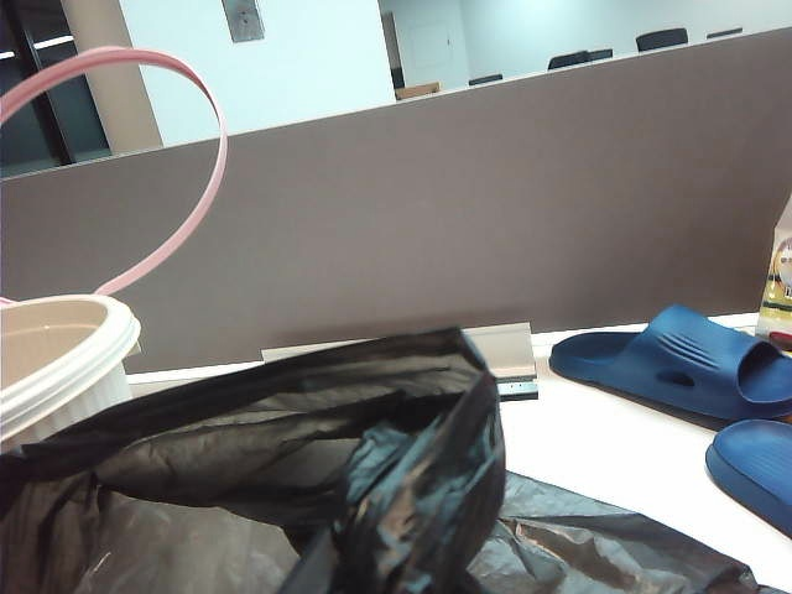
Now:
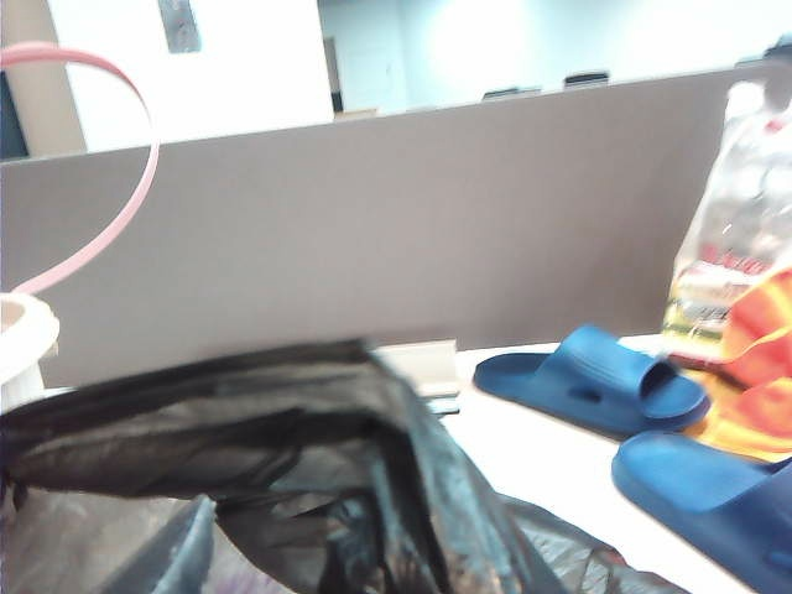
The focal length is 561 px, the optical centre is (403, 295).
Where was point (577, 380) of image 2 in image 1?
[666, 362]
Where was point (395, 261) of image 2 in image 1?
[464, 243]
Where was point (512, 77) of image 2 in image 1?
[579, 39]
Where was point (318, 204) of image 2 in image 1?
[384, 188]
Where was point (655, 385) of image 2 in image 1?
[755, 367]
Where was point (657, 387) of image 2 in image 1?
[758, 370]
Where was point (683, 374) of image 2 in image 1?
[788, 354]
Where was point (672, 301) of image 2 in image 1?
[772, 277]
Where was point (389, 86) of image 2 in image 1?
[449, 58]
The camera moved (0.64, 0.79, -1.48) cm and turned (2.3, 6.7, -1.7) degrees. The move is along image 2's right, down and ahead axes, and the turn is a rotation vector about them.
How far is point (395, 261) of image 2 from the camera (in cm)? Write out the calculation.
Same point in image 1: (464, 243)
Lens distortion: small
Corrected for the turn = (464, 243) rotated by (-2.3, -6.7, 1.7) degrees = (399, 267)
Disparity in y = 267 - 261 = 6 px, too small to triangulate
Depth by eye: about 74.2 cm
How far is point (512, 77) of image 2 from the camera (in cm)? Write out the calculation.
Same point in image 1: (579, 39)
Lens distortion: small
Corrected for the turn = (579, 39) rotated by (-2.3, -6.7, 1.7) degrees = (514, 77)
Disparity in x = 514 - 512 = 2 px, too small to triangulate
Depth by eye: about 539.9 cm
